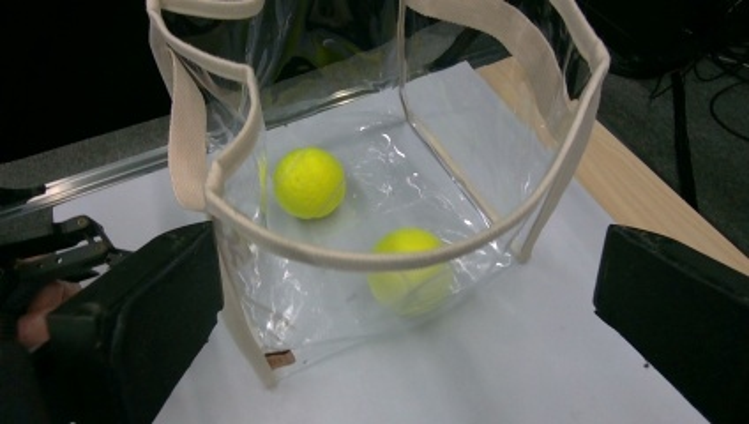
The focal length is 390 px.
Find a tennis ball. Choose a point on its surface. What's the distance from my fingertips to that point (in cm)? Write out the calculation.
Where the fingertips would meet: at (404, 233), depth: about 11.2 cm
Tennis ball: at (308, 175), depth: about 33.1 cm
Ahead = object depth - fingertip depth = 33.1 - 11.2 = 21.9 cm
Right of the fingertips: about -6.5 cm
Down from the fingertips: about -3.7 cm
Total distance = sqrt(ahead^2 + right^2 + down^2) = sqrt(21.9^2 + (-6.5)^2 + (-3.7)^2) = 23.1 cm
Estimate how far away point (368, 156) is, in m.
0.417
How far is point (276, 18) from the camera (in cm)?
29.2
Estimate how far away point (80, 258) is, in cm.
24.9
